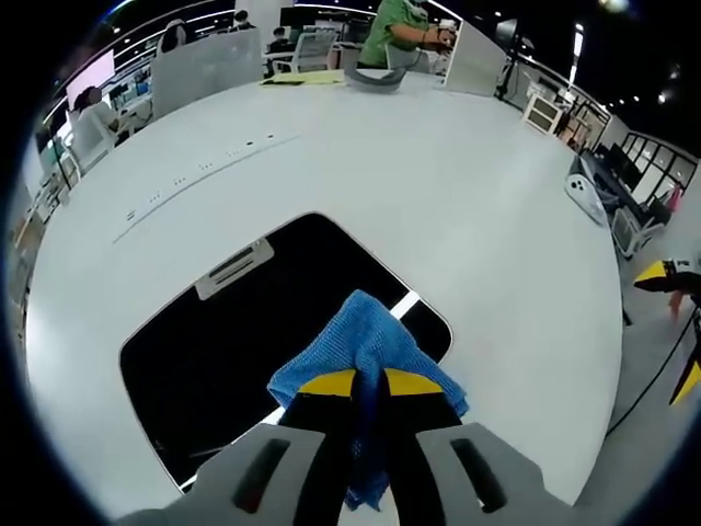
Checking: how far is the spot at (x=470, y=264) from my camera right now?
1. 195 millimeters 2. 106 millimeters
1

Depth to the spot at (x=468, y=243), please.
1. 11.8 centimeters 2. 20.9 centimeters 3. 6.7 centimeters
2

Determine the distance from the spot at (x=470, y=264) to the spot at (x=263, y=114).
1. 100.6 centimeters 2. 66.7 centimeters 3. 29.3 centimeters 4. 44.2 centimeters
4

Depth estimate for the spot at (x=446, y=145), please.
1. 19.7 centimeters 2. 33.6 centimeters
2

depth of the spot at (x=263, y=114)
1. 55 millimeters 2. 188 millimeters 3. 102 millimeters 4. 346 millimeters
4

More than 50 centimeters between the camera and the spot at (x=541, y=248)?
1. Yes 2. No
2

